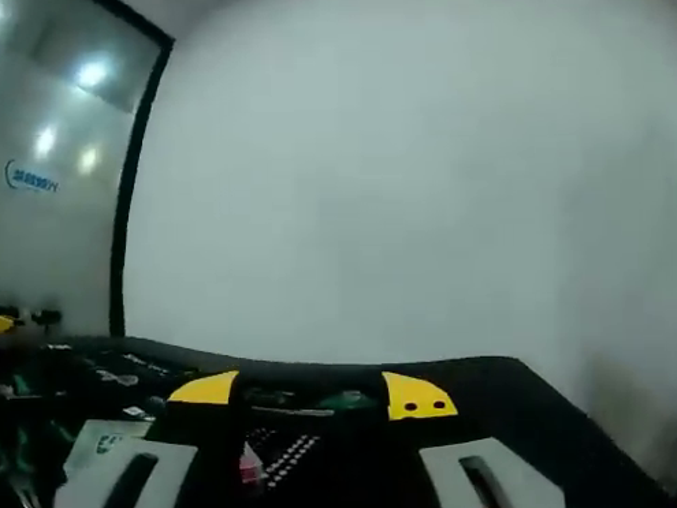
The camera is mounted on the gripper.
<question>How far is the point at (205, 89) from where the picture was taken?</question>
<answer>Approximately 81 centimeters</answer>
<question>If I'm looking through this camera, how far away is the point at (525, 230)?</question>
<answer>Approximately 46 centimeters</answer>
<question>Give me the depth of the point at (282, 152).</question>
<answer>Approximately 66 centimeters</answer>
